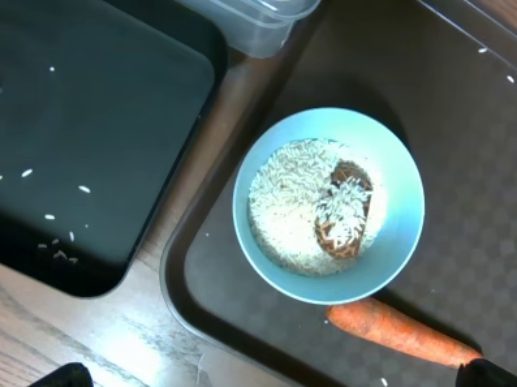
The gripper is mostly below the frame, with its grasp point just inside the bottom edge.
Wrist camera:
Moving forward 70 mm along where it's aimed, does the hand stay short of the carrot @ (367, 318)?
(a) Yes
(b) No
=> a
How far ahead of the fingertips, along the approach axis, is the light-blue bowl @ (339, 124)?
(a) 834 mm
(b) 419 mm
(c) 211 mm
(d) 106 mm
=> c
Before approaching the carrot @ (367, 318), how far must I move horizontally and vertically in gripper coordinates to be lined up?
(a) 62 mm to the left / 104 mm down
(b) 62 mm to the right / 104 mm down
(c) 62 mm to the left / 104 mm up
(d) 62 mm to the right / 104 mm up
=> b
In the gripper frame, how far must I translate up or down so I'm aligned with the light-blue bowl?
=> 15 mm up
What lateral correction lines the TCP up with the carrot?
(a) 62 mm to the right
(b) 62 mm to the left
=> a
